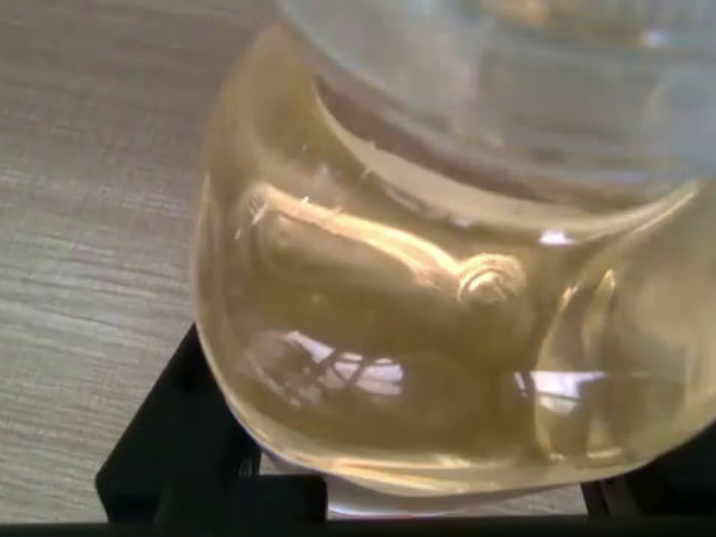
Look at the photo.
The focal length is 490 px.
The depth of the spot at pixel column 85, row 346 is 6 inches.
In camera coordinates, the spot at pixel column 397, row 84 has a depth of 9 inches.
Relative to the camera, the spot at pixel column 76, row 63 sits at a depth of 8 inches.
